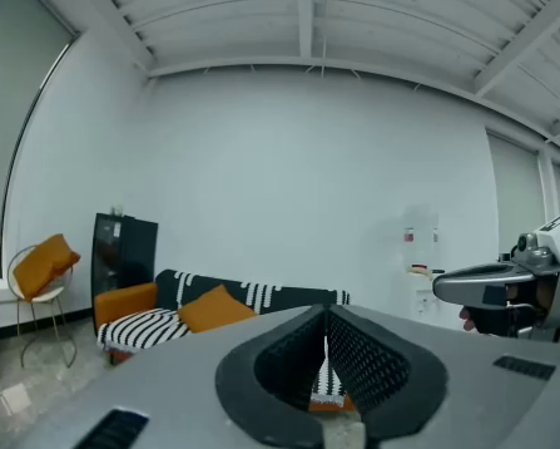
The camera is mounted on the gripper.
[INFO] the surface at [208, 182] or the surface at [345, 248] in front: The surface at [345, 248]
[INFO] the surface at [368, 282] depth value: 1.32 m
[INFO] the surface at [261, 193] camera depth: 1.52 m
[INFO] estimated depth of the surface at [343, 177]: 1.42 m
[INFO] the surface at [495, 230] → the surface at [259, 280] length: 2.28 m
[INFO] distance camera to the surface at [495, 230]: 1.12 m
